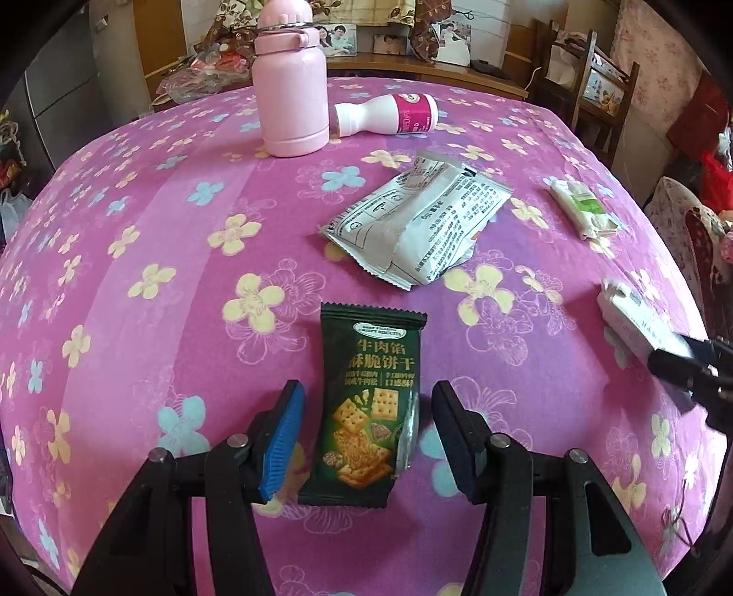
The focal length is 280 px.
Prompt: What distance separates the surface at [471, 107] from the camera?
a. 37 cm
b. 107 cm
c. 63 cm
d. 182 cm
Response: a

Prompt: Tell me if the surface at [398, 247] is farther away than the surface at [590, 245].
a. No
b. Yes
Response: a

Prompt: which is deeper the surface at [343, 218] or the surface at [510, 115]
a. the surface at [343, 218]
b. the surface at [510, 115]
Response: b

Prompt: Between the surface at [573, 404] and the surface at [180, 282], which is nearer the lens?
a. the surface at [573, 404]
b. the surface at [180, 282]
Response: a

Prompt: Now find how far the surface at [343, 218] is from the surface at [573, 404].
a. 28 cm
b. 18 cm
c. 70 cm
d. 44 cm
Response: b

